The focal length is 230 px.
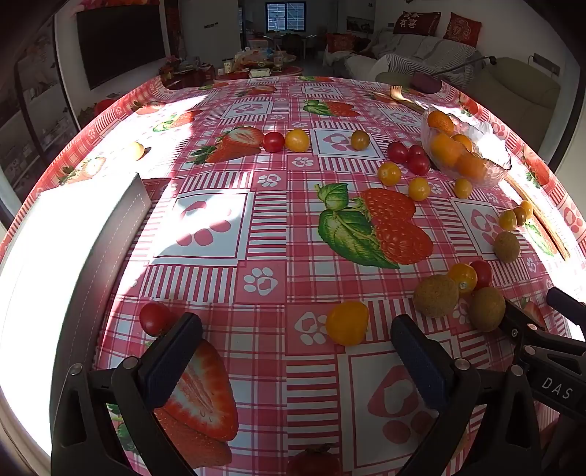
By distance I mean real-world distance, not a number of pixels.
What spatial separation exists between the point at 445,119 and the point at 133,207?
0.324m

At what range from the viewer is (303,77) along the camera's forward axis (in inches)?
17.21

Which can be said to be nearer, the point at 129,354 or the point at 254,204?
the point at 129,354

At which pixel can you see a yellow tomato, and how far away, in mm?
[347,322], 97 mm

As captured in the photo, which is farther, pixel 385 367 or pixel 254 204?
pixel 254 204

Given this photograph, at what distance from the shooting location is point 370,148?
0.726ft

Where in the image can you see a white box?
(73, 256)

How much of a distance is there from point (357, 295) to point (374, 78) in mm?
1698

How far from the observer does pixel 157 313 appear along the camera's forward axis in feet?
0.326

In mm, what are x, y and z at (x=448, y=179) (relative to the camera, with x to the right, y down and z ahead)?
(167, -77, 197)

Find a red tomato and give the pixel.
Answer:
(156, 318)

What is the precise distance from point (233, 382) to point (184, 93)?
0.608m

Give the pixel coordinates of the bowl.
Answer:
(494, 161)

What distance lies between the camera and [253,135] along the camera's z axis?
23.5cm

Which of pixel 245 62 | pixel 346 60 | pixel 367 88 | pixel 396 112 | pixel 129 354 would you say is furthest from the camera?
pixel 346 60

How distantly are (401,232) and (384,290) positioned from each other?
5.1cm

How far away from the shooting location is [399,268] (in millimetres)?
133

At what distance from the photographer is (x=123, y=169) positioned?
0.213 m

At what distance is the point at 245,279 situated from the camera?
0.128 meters

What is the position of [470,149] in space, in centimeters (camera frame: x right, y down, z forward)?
(21.9, -12.6, 19.8)

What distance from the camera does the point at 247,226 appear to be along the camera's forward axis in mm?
152
